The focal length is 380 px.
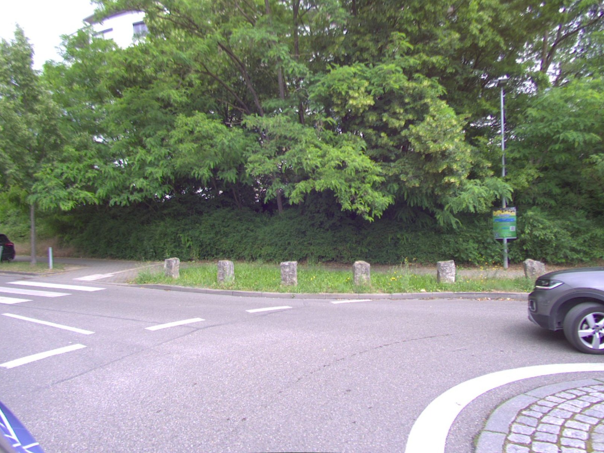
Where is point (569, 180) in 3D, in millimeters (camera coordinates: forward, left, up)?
(15689, -11084, 1839)

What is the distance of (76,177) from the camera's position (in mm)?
13892

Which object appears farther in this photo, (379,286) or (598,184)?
(598,184)

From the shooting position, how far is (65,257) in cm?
1799

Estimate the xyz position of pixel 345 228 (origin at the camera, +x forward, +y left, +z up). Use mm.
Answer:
(14083, -1643, -60)

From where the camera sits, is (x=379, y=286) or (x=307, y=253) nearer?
(x=379, y=286)

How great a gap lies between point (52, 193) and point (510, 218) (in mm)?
15651

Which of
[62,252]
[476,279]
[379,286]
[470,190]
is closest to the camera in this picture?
[379,286]

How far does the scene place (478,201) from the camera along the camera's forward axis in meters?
10.3

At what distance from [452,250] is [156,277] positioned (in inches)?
368

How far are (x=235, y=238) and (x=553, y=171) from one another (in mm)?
13877

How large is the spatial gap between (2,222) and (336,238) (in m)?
22.3

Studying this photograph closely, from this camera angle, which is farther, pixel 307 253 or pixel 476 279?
pixel 307 253

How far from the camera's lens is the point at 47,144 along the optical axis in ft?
46.1

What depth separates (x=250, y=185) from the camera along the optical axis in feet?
57.0

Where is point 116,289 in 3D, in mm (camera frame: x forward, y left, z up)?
(10530, 5206, -1713)

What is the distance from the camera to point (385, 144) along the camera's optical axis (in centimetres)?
1129

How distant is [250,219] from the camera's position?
1556 centimetres

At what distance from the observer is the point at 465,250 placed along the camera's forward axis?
12.5 m

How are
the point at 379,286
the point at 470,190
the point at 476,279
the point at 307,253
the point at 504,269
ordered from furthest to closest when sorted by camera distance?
1. the point at 307,253
2. the point at 504,269
3. the point at 470,190
4. the point at 476,279
5. the point at 379,286

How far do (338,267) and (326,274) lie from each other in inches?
103

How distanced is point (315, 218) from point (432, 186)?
5291 mm

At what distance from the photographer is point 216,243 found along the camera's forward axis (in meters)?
15.2
